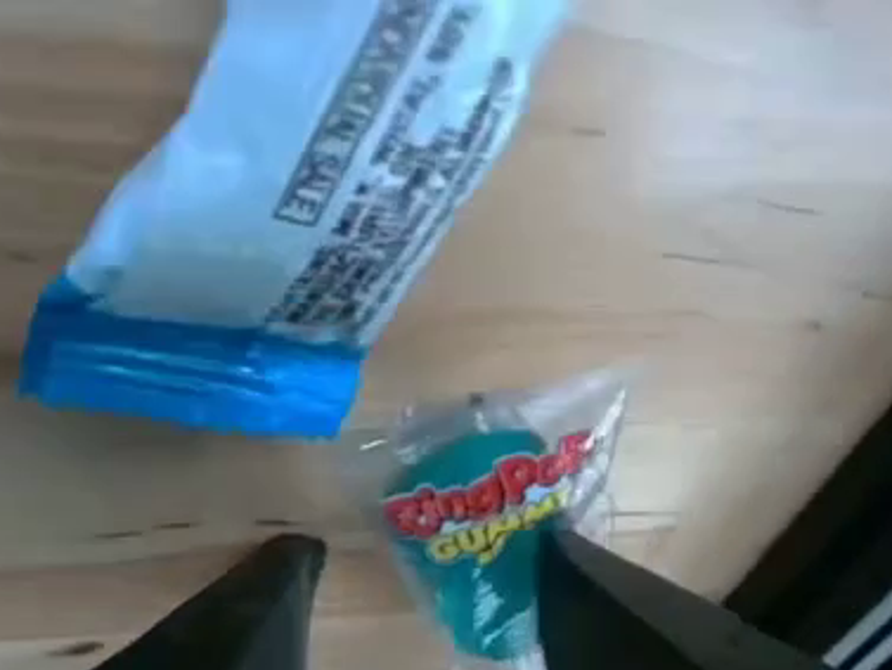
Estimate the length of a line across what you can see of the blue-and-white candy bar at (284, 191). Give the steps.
Physical size ≈ 2.4 cm
Opposite edges: (173, 125), (420, 271)
Size in pixels = √((420 − 173)² + (271 − 125)²) = 287 px
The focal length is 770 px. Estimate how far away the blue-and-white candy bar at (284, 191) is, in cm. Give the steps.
Distance = focal length × physical size ÷ size in pixels = 770 × 2.4 ÷ 287 = 6.4 cm
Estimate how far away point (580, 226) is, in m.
0.082
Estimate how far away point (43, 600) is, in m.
0.098
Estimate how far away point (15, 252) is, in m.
0.068
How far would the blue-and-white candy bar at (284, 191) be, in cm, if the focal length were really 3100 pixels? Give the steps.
Distance = focal length × physical size ÷ size in pixels = 3100 × 2.4 ÷ 287 = 25.9 cm
